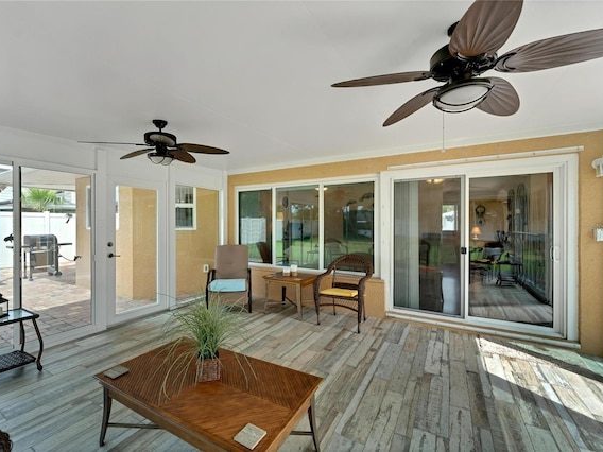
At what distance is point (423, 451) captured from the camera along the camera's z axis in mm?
1747

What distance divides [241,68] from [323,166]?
290 cm

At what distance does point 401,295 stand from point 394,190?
1551 mm

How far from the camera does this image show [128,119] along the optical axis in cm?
266

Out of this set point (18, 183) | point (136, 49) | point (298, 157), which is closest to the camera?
point (136, 49)

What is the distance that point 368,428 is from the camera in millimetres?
1937

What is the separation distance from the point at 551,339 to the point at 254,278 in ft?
13.9

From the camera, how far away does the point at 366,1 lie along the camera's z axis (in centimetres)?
133

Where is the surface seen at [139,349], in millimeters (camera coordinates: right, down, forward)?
(-1784, 1356, 2992)

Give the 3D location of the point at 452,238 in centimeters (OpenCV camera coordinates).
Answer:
(202, 16, 386)

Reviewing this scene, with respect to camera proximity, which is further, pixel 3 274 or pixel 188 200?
pixel 188 200

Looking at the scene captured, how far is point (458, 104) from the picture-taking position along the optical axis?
1.65m

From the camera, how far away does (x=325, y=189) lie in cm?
476

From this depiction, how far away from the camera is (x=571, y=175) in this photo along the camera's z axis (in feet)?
10.5

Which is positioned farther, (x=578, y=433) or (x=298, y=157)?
(x=298, y=157)

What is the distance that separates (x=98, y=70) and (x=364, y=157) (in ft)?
11.1

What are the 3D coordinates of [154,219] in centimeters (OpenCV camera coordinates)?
(-232, -11, 429)

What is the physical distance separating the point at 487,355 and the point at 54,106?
479 centimetres

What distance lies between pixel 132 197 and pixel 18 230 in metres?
1.31

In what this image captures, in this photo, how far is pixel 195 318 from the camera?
166 cm

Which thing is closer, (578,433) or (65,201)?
(578,433)

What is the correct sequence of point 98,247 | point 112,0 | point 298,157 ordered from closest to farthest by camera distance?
point 112,0
point 98,247
point 298,157

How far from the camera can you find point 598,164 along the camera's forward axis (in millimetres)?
2987
